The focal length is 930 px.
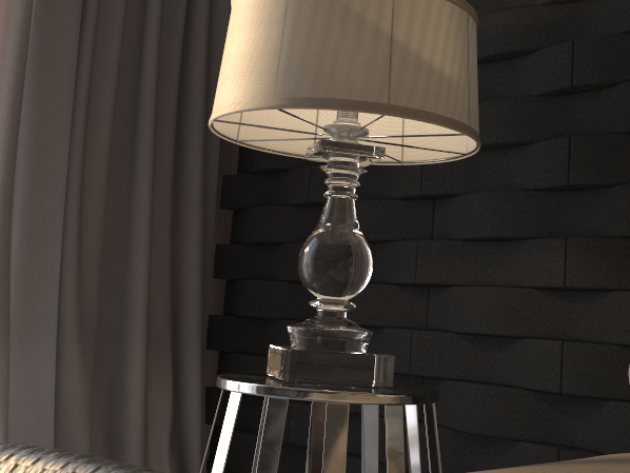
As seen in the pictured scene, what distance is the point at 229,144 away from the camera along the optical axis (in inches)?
113

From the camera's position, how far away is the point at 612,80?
1.74m

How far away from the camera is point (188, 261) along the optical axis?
263cm

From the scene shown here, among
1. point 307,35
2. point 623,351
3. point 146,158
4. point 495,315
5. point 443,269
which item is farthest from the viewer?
point 146,158

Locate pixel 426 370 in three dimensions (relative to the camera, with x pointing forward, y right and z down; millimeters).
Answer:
(2022, 241, 289)

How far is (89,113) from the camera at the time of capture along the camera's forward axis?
8.11 feet

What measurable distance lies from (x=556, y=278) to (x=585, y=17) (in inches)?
21.3

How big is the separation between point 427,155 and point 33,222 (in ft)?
3.53

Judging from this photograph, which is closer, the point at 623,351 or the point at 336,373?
the point at 336,373

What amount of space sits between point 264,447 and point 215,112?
53cm

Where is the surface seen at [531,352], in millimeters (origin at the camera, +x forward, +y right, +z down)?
(1824, 427, 228)

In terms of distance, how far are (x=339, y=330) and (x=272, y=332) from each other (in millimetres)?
1014

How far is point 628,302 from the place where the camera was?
5.46 ft

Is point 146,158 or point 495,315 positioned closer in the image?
point 495,315

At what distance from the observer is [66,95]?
2.38m

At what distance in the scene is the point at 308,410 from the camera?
90.9 inches

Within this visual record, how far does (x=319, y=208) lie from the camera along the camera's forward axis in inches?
95.3

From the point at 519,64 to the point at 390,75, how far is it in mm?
674

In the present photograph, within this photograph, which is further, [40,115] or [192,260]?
[192,260]

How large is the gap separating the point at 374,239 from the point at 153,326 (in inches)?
27.8

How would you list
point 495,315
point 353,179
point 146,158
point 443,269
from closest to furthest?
point 353,179
point 495,315
point 443,269
point 146,158

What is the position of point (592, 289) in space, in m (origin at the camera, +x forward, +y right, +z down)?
(1.73, 0.53, 0.10)

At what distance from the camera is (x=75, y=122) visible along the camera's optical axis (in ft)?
7.92
